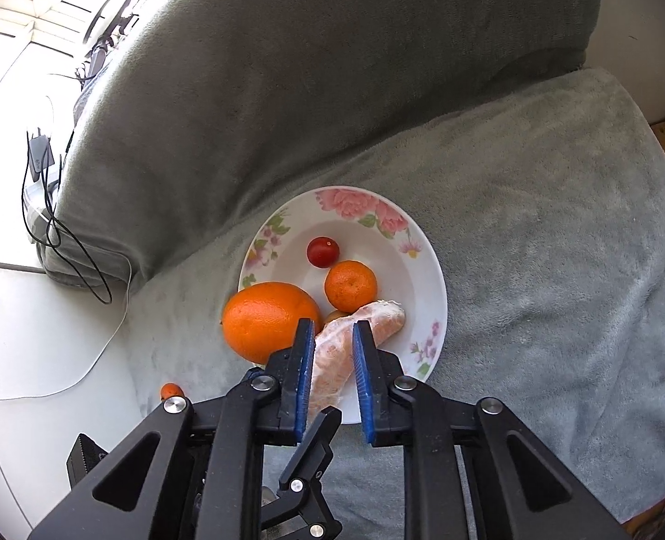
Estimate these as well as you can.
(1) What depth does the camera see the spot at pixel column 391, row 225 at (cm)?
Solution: 19
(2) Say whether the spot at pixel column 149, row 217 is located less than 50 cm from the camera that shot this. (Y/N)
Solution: Y
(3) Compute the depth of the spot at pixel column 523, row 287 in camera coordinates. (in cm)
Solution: 16
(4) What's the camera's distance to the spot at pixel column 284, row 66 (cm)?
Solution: 15
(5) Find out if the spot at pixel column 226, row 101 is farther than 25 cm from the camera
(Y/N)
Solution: N
